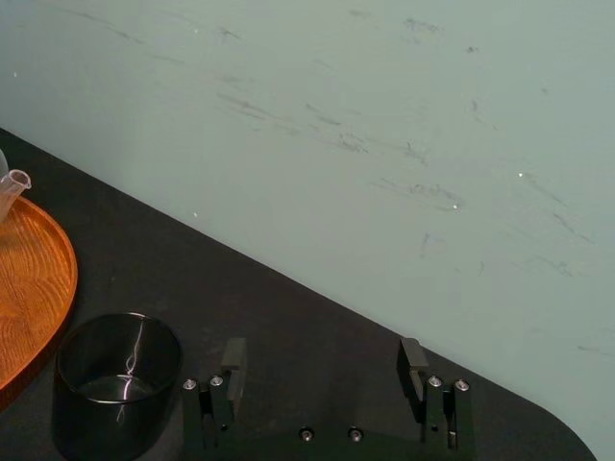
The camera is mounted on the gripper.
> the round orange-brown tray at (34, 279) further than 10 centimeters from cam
yep
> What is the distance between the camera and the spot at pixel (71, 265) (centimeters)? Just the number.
31.2
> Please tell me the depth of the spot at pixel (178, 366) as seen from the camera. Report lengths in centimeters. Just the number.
21.8
